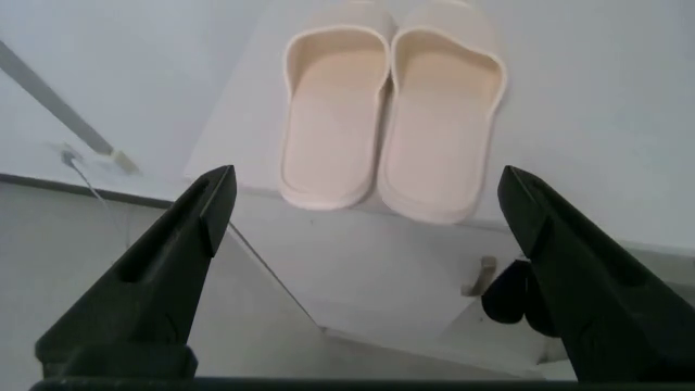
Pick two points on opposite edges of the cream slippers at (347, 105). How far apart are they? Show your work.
Real size ≈ 8.9 cm
Endpoints: (287, 99), (384, 109)
Apparent size = √((384 - 287)² + (109 - 99)²) = 98 px
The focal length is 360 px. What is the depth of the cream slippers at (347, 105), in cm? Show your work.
Depth = focal length × real size / apparent size = 360 × 8.9 / 98 = 32.7 cm
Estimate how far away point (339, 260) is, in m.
0.411
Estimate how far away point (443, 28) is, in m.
0.308
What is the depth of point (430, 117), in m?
0.312
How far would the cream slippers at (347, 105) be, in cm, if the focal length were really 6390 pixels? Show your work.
Depth = focal length × real size / apparent size = 6390 × 8.9 / 98 = 580.3 cm
